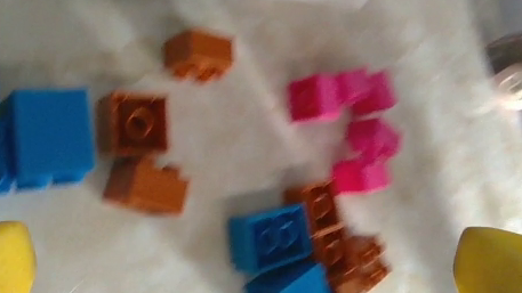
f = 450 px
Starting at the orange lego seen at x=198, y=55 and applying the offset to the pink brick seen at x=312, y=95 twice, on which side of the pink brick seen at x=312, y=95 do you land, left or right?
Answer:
Right
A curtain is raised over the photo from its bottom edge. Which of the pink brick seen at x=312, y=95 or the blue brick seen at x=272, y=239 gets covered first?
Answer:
The blue brick
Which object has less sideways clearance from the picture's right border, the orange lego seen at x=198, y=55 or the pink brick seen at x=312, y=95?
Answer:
The pink brick
